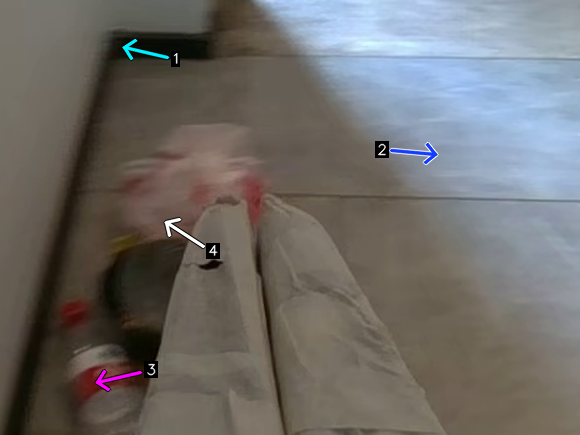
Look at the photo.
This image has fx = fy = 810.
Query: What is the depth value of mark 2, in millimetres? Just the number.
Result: 1256
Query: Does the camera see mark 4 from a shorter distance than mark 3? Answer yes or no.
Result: no
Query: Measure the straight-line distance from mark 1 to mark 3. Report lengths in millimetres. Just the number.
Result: 744
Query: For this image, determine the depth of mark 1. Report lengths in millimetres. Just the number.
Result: 1407
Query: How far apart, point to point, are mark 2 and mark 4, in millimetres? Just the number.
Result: 461
